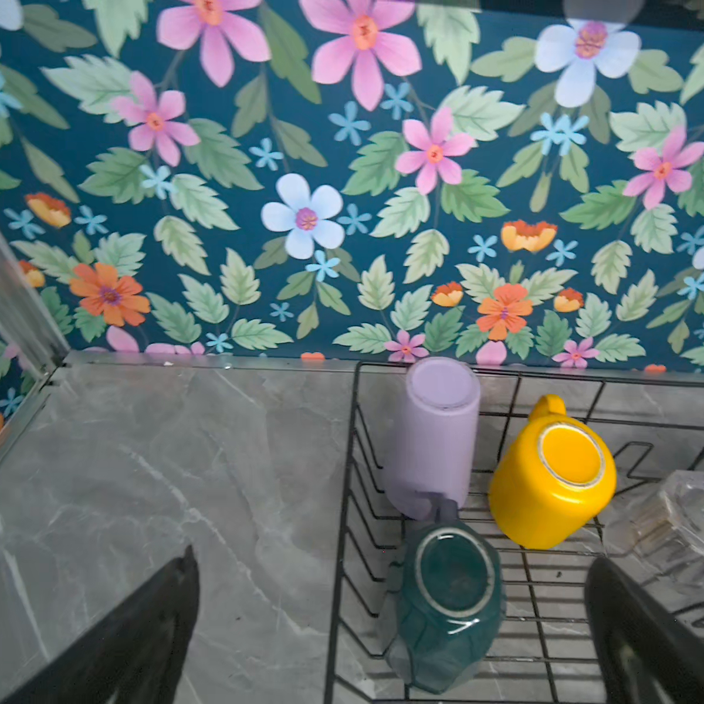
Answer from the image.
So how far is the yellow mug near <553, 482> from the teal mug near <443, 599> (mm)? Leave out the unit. 122
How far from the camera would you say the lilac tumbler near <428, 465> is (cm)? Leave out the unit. 32.1
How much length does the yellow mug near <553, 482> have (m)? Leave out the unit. 0.115
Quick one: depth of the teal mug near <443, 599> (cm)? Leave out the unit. 22.1
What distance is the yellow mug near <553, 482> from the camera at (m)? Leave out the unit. 0.292
